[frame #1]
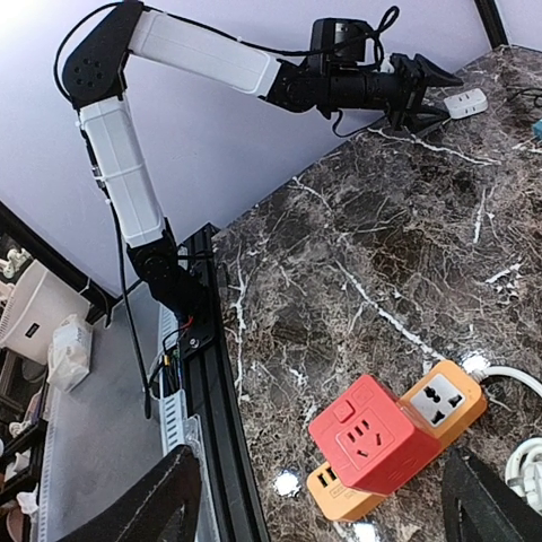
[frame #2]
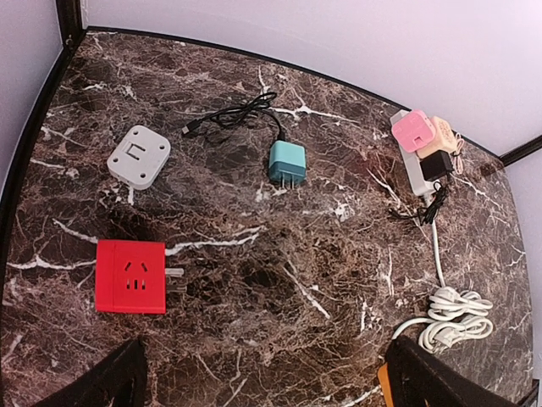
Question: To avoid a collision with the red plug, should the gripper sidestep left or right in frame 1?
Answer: left

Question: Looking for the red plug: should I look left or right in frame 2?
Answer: left

